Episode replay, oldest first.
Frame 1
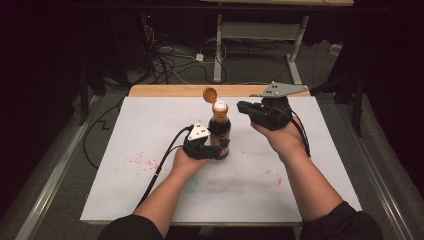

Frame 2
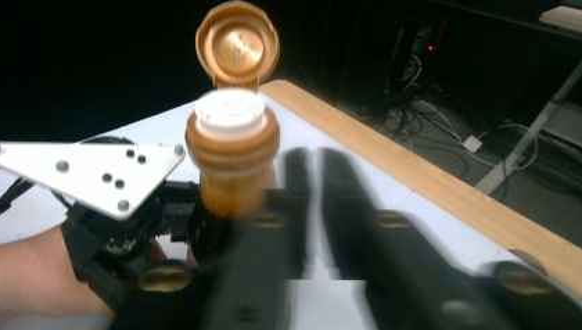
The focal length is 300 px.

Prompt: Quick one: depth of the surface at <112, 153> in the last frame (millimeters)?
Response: 165 millimetres

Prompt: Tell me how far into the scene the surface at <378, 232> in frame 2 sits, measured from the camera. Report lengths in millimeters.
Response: 66 millimetres

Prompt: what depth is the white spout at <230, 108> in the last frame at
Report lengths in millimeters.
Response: 123 millimetres

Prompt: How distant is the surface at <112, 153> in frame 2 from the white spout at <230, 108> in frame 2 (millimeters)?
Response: 87 millimetres

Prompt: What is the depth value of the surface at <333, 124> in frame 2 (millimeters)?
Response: 562 millimetres

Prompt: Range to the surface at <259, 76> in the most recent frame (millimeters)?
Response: 139 millimetres

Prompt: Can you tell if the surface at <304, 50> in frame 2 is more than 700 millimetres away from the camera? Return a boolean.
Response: true

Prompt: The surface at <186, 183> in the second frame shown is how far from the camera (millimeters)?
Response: 229 millimetres

